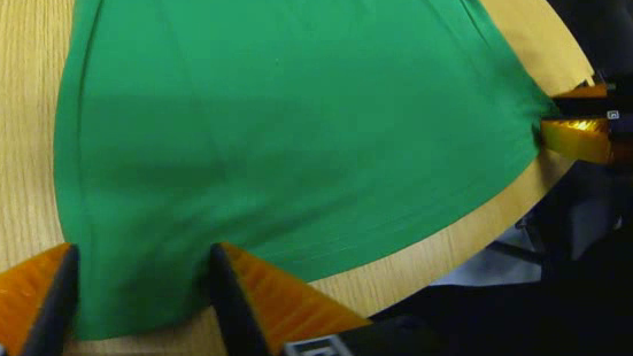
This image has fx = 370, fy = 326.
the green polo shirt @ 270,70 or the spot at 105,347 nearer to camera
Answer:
The spot at 105,347 is nearer.
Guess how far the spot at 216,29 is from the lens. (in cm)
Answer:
I'd estimate 17.9 centimetres.
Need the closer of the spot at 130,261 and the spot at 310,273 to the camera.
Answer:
It looks like the spot at 130,261 is nearer.
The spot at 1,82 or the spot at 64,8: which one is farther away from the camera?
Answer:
The spot at 64,8, I'd say.
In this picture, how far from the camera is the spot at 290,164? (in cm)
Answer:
The depth is 16.8 centimetres.
